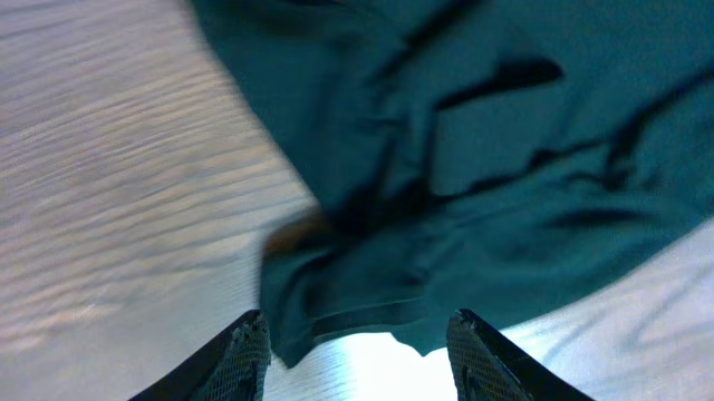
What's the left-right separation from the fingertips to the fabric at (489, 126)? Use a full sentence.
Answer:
Lining my fingers up with the fabric at (489, 126) takes a sideways move of 0.099 m to the right.
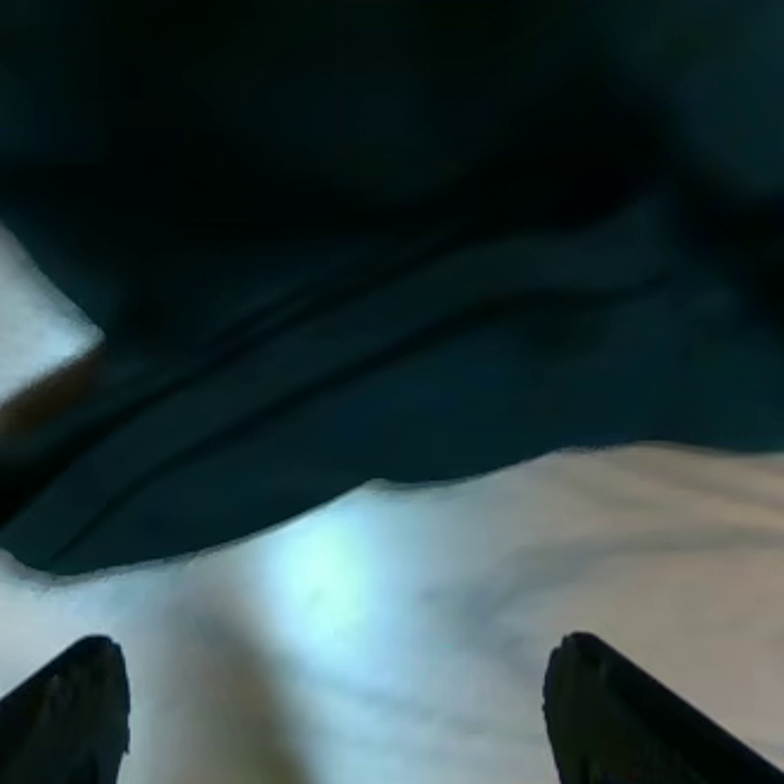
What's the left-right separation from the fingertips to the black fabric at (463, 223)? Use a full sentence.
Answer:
Lining my fingers up with the black fabric at (463, 223) takes a sideways move of 0.025 m to the right.
